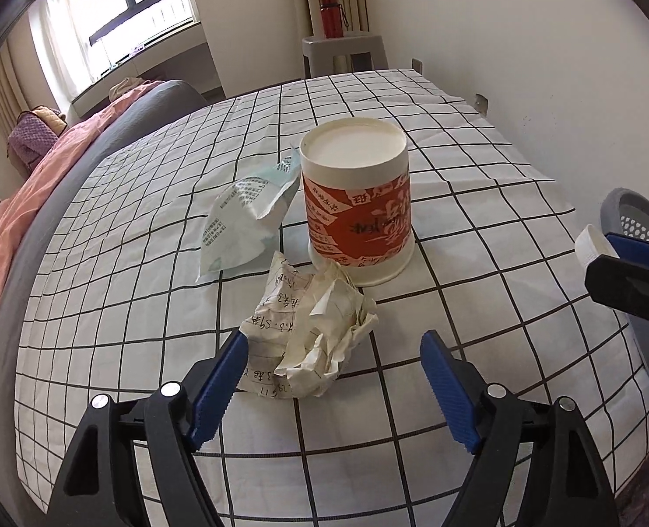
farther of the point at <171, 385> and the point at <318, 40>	the point at <318, 40>
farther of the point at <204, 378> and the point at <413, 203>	the point at <413, 203>
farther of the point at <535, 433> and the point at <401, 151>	the point at <401, 151>
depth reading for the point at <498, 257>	0.16 m
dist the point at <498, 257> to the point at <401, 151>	0.11 m
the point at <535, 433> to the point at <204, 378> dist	0.11 m
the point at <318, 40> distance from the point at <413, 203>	0.93 m
